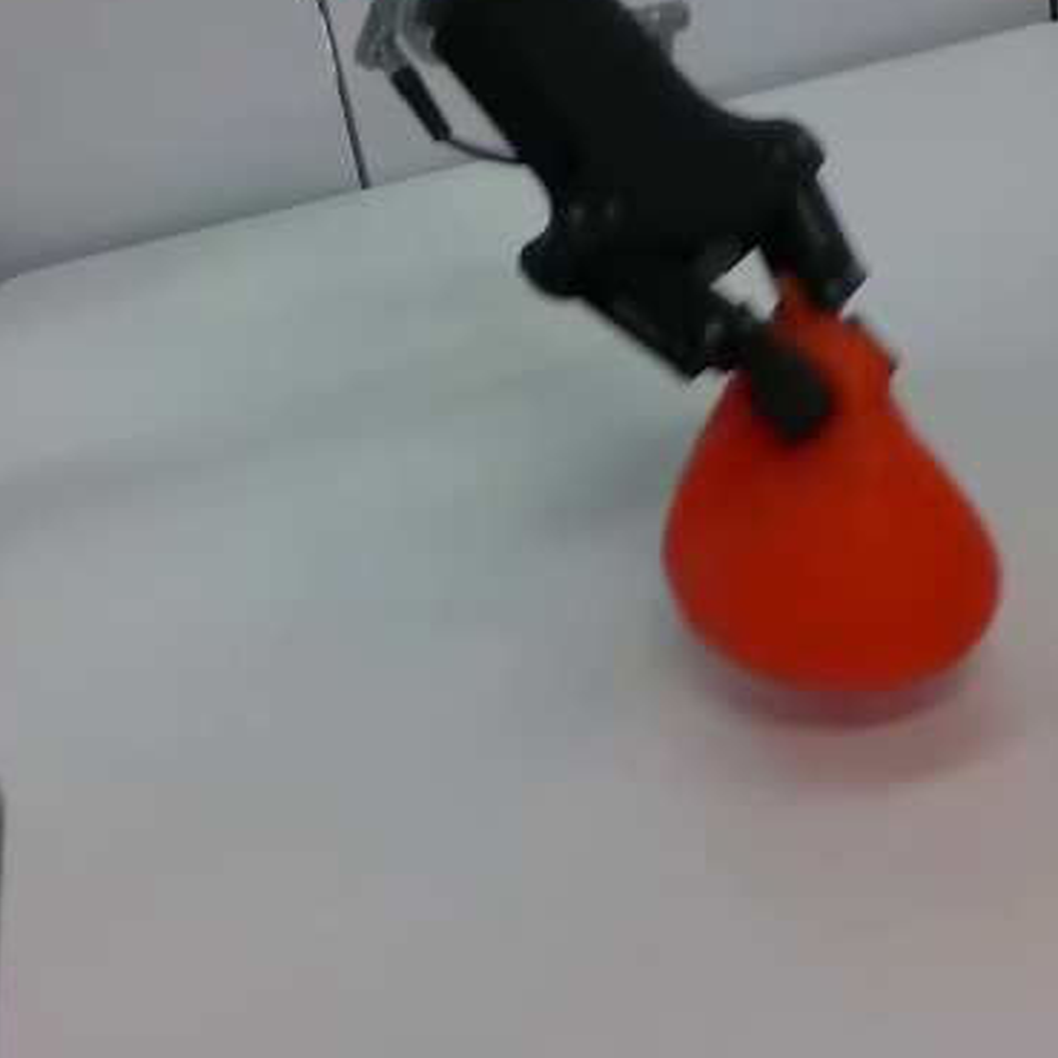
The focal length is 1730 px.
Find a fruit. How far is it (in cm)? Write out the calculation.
Pixel: (830, 531)
Opposite edges: (700, 439), (996, 607)
Apparent span = sqrt((996 - 700)^2 + (607 - 439)^2) = 340 px
True span ≈ 8.4 cm
Distance from the camera = focal length * true span / apparent span = 1730 * 8.4 / 340 = 42.7 cm
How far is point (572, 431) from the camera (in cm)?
60.4
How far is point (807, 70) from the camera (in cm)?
93.4
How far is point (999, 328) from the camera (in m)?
0.62
